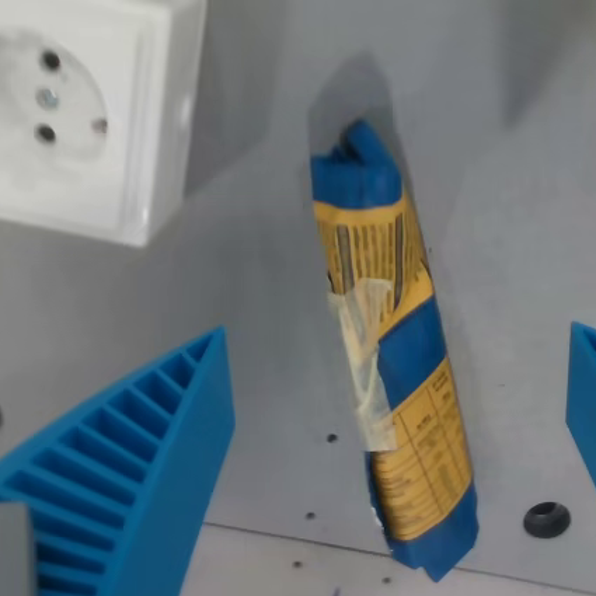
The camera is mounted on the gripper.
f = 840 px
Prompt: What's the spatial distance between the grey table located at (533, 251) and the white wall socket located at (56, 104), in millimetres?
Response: Estimated: 146 millimetres.

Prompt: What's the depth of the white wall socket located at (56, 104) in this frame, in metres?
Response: Looks like 0.217 metres.

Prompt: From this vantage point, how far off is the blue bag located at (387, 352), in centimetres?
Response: Approximately 25.7 centimetres.

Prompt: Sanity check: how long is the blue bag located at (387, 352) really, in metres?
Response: I'd say 0.154 metres.

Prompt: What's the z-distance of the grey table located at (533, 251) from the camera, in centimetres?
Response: That's 27.4 centimetres.

